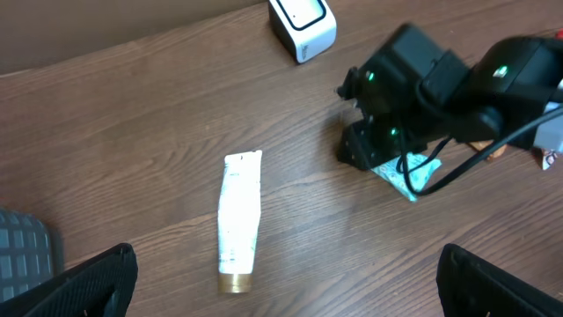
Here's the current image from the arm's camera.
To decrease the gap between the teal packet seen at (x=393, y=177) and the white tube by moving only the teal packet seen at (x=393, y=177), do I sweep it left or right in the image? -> left
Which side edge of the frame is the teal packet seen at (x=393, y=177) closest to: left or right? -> right
